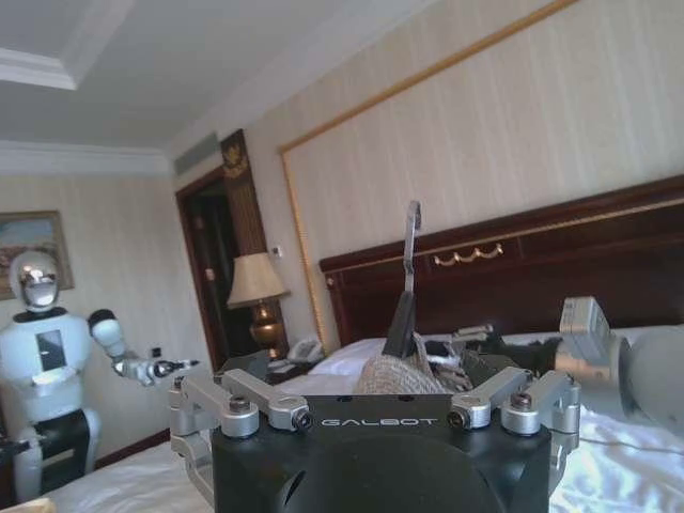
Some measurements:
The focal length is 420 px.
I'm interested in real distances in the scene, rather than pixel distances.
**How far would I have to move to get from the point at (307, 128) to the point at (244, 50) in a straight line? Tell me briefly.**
About 0.58 m.

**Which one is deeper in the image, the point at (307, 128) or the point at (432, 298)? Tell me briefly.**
The point at (307, 128) sits farther back.

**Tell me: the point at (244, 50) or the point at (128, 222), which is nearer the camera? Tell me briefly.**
The point at (244, 50).

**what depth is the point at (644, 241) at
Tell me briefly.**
Somewhere near 1.55 m.

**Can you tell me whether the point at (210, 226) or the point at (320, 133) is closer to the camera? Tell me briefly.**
Closer: the point at (320, 133)

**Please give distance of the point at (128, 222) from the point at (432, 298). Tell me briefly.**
2.76 m or so.

